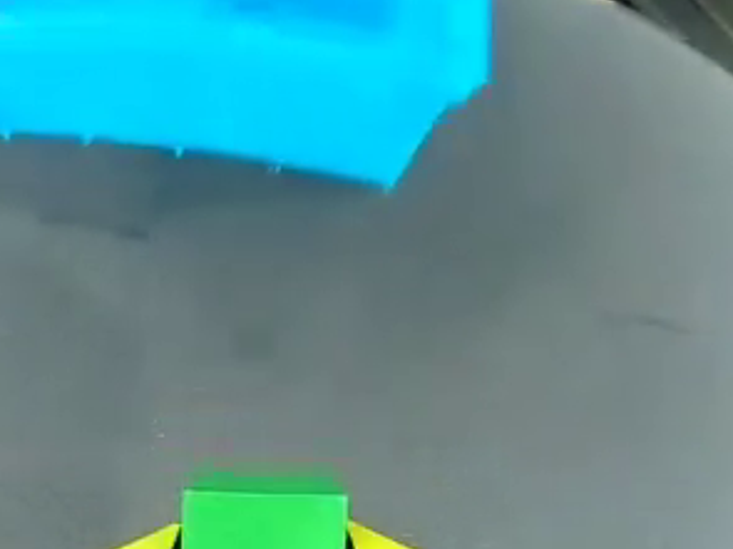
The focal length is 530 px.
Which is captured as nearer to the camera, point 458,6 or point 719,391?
point 458,6

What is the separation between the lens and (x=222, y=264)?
0.523 ft

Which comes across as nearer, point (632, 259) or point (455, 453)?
point (455, 453)

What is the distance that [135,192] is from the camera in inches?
6.25

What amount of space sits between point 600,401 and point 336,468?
10.0 cm

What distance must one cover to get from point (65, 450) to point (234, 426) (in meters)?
0.054

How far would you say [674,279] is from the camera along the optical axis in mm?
199

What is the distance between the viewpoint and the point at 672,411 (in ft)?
0.602

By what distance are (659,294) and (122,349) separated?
20.3 cm

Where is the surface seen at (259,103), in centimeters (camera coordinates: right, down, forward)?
(-2.7, -4.7, 13.5)

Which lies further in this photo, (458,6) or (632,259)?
(632,259)

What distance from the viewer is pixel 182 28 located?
0.335 feet

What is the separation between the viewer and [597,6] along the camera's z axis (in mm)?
235

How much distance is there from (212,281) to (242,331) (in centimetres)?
1.8

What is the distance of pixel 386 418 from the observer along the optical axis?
0.521ft

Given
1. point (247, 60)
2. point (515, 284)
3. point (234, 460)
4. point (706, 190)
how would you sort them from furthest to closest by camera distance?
point (706, 190)
point (515, 284)
point (234, 460)
point (247, 60)

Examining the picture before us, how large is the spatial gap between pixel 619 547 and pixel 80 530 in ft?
0.632

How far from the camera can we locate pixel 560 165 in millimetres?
197

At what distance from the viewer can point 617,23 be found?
23.5 cm

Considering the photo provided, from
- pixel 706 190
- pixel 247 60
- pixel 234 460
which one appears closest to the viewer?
pixel 247 60

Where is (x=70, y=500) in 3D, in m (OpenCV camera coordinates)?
(-0.089, 0.068, 0.131)

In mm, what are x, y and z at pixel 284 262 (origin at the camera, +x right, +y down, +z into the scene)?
(-26, -4, 164)

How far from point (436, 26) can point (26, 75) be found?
11.0 centimetres
